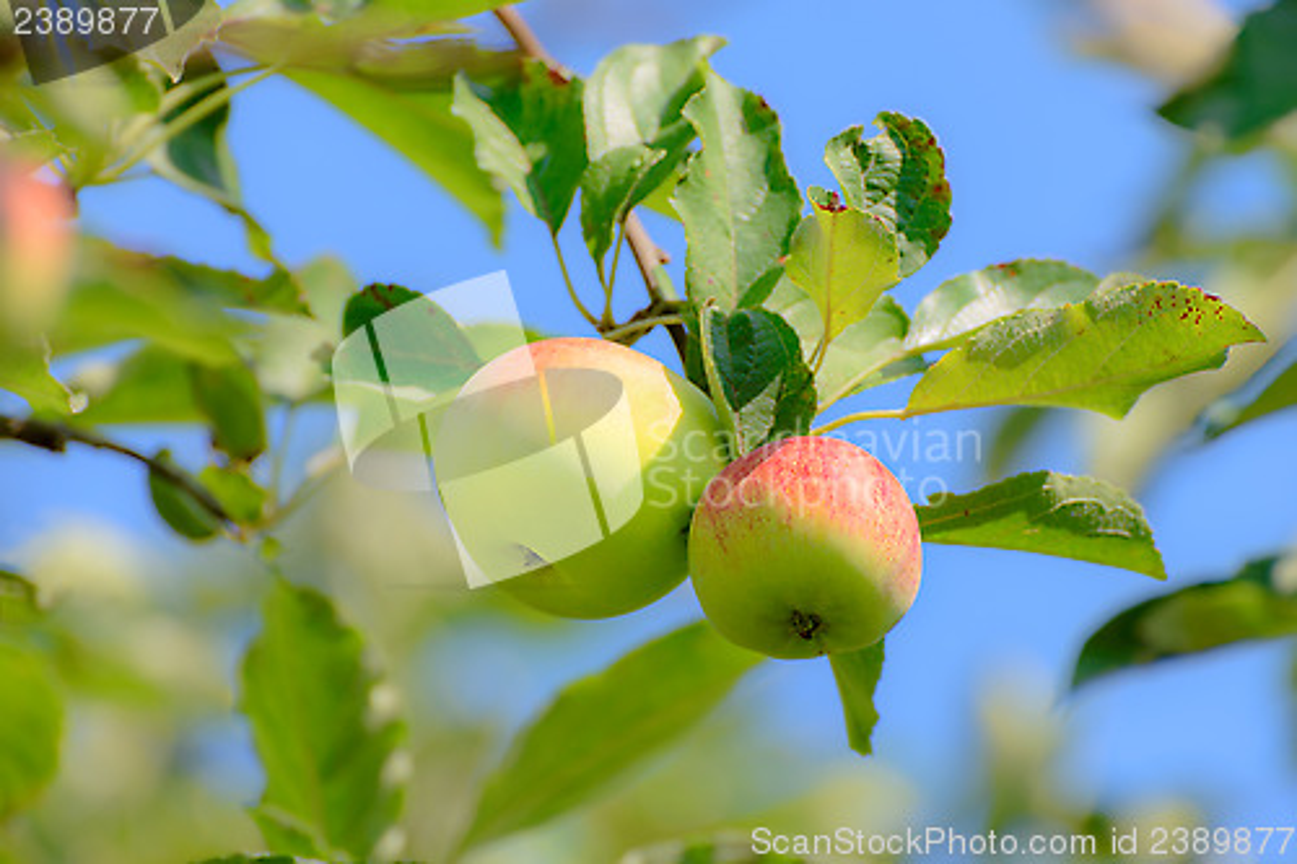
the green apple at pixel <577, 473>_width	6.8 cm
the green apple at pixel <577, 473> depth from viewpoint	48.3 cm
the green leaf at pixel <1088, 351> camera distance	49.5 cm
the green leaf at pixel <1088, 351> major axis length	8.0 cm
